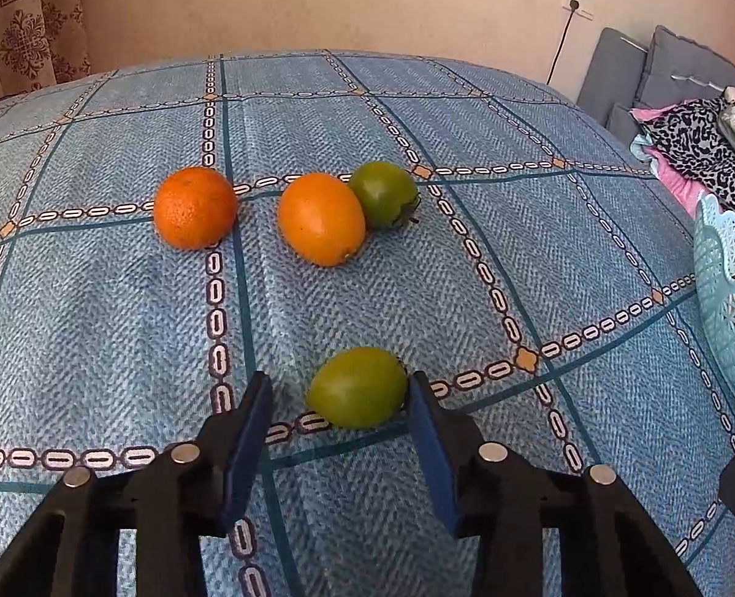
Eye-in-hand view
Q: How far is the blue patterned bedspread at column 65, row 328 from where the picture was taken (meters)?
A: 0.116
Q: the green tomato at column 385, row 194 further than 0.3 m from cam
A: No.
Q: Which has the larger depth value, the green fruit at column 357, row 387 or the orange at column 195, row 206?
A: orange
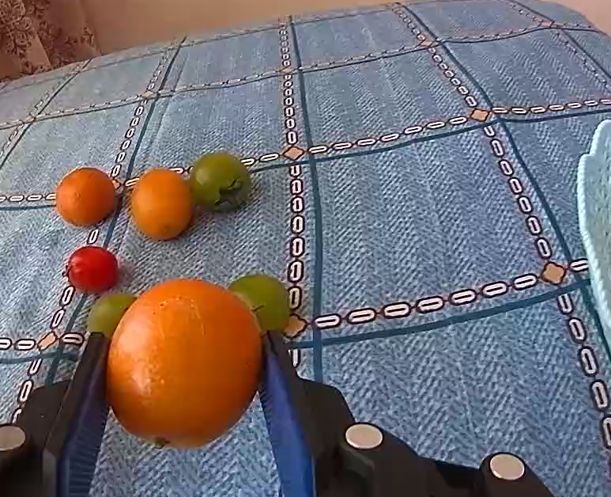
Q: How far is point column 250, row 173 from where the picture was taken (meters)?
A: 0.298
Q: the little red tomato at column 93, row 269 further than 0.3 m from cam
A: No.
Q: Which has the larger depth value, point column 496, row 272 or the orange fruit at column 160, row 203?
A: orange fruit at column 160, row 203
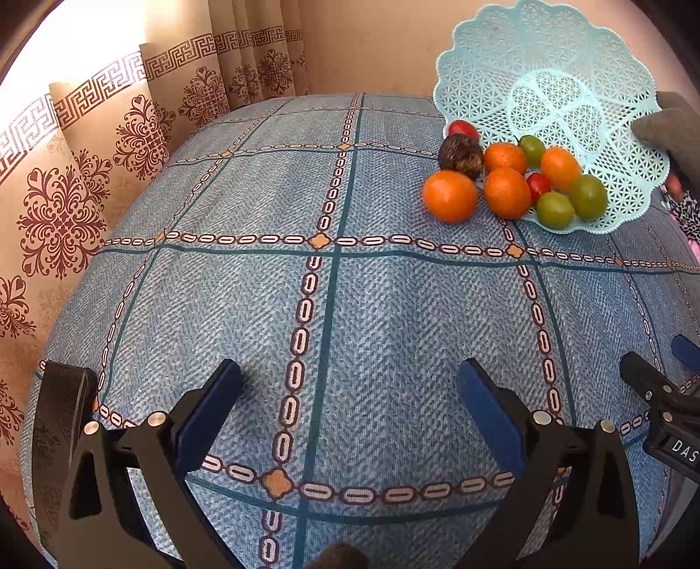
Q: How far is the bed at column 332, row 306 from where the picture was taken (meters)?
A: 0.139
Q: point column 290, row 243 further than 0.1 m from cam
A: Yes.
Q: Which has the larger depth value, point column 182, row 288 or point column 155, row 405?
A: point column 182, row 288
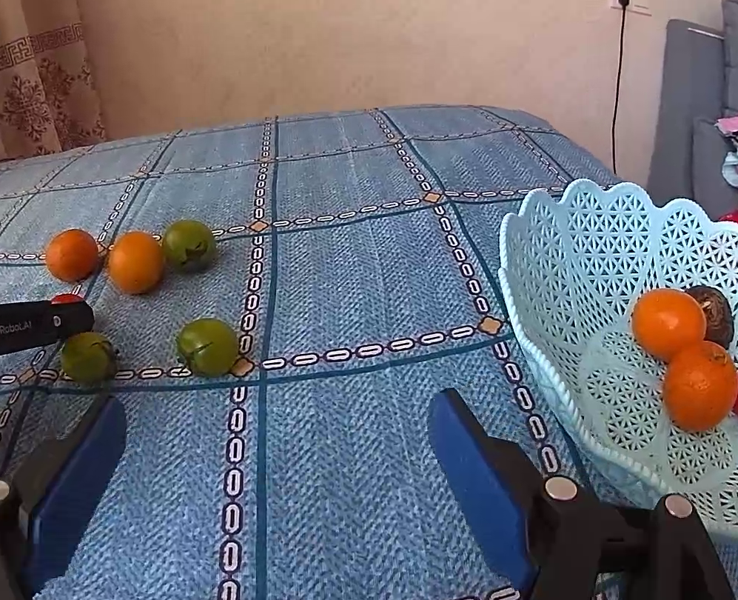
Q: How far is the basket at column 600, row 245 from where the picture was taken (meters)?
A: 0.232
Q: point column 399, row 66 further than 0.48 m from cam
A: Yes.
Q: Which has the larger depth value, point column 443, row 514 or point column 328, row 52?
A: point column 328, row 52
